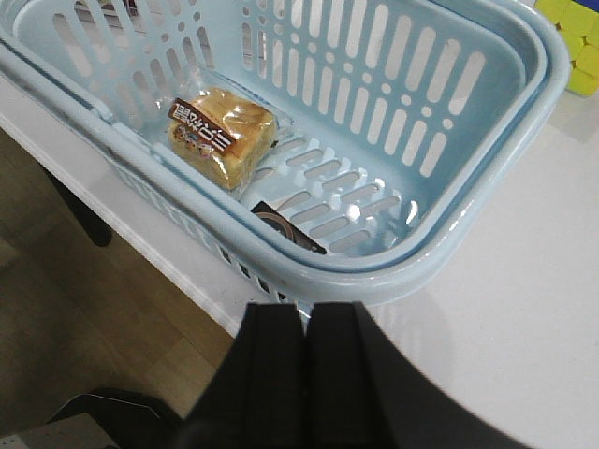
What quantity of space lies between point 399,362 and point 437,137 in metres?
0.314

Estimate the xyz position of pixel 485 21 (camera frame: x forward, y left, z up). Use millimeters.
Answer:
(289, -118, 119)

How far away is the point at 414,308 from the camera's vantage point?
0.374 meters

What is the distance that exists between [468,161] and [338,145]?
232mm

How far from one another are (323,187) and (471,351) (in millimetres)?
184

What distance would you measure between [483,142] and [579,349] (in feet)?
0.756

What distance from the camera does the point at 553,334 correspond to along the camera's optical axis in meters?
0.366

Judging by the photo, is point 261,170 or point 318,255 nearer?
point 318,255

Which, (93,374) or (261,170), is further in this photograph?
(93,374)

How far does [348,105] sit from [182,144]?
5.91 inches

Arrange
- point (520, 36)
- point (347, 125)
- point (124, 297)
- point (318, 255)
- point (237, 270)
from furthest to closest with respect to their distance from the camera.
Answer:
point (124, 297), point (347, 125), point (237, 270), point (520, 36), point (318, 255)

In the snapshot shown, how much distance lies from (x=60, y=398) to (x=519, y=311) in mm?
1116

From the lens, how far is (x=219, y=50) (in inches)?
17.89

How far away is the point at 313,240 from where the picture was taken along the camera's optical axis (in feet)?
1.209

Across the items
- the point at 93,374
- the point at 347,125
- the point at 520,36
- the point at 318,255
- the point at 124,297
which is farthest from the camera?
the point at 124,297

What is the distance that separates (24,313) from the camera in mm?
1226

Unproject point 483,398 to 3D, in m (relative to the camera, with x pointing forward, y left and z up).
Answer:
(0.341, -0.137, -0.136)

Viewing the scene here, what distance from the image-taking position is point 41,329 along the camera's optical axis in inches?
47.43

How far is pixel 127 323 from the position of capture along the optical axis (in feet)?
3.982

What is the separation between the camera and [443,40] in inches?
12.30

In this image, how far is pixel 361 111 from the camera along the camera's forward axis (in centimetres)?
40.7

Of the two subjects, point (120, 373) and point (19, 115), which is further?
point (120, 373)

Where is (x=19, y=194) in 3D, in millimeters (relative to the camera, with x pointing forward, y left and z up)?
(1415, 844, 59)
